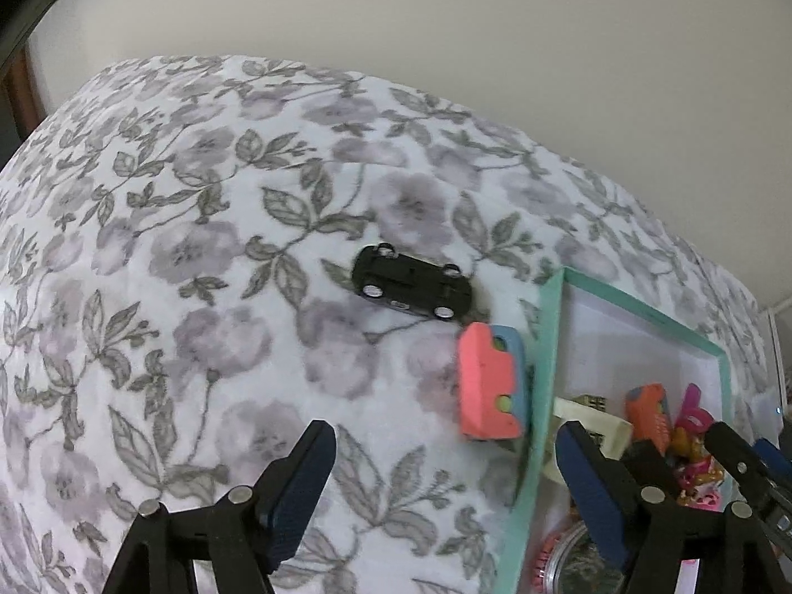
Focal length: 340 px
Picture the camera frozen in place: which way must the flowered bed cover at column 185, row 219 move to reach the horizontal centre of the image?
Right
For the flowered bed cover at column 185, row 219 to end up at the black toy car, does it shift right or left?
Right
